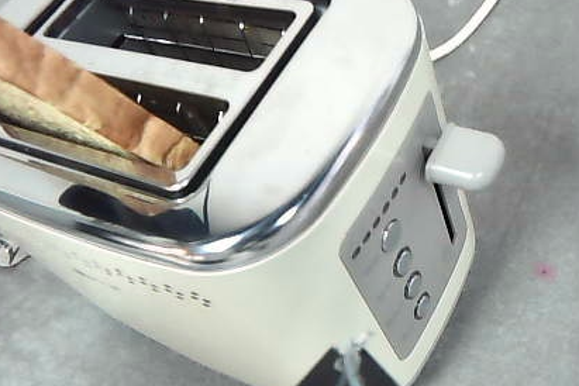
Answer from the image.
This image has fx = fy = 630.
Operator: Tell me which of the white lever and the bread is more distant from the lens.
Options: the white lever | the bread
Robot: the white lever
Operator: What's the as-the-crow-flies distance from the toaster located at (313,233) to the button located at (405,259)?
Options: 223 millimeters | 68 millimeters | 403 millimeters | 123 millimeters
Robot: 68 millimeters
Operator: How wide is the white lever, so I know how far to open the claw? I need it in mm. A rough figure will do.
Robot: 28 millimeters
Operator: Depth to the button located at (405,259), please.
Options: 162 millimeters | 274 millimeters
Robot: 274 millimeters
